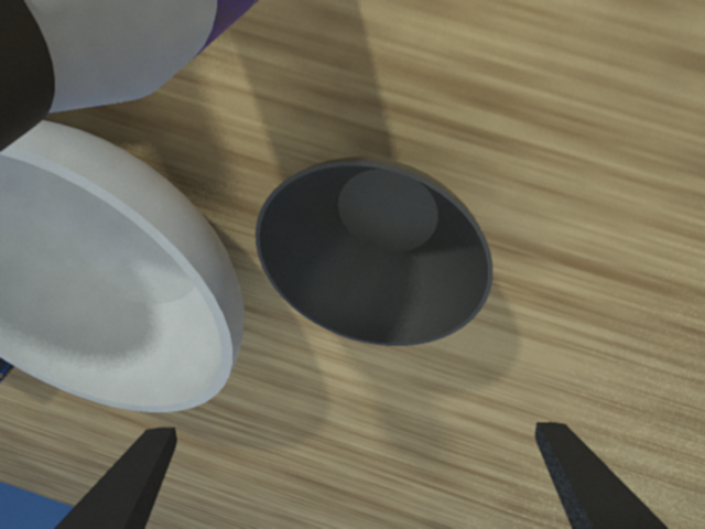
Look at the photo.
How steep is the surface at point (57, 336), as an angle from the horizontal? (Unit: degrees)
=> 64 degrees
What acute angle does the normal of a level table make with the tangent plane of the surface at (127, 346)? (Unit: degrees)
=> 40 degrees
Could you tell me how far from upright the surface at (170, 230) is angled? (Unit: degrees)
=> 1 degree
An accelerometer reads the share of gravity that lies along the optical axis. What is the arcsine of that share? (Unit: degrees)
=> 46 degrees
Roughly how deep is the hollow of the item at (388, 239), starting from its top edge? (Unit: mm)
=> 31 millimeters
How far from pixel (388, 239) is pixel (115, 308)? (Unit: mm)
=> 158 millimeters
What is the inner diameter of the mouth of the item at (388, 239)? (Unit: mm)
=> 81 millimeters
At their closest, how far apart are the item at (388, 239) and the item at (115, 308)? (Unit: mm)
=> 15 millimeters
